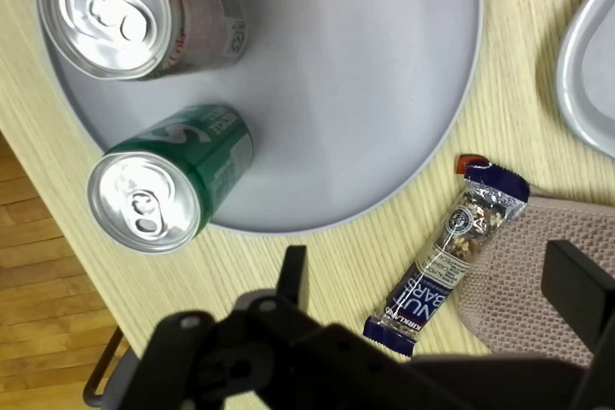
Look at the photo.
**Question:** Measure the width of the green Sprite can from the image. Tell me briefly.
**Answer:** It measures about 54mm.

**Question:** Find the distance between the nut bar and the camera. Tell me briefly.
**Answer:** About 288mm.

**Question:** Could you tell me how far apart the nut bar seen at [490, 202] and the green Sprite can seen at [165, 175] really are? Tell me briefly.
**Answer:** approx 199mm

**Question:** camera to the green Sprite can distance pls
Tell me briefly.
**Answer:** It's 199mm away.

